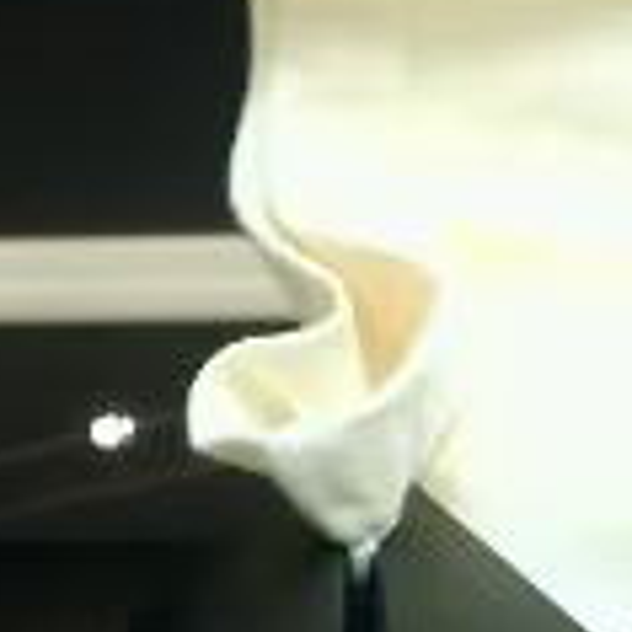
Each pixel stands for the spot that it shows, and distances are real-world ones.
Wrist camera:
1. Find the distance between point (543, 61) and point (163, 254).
3.2 inches
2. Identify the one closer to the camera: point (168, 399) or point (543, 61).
point (543, 61)
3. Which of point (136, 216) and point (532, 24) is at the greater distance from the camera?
point (136, 216)
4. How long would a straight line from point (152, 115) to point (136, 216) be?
0.8 inches
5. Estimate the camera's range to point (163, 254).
9.5 inches
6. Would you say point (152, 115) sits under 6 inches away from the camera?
no
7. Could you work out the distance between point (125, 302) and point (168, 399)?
0.8 inches
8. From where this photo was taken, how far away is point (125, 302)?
9.8 inches
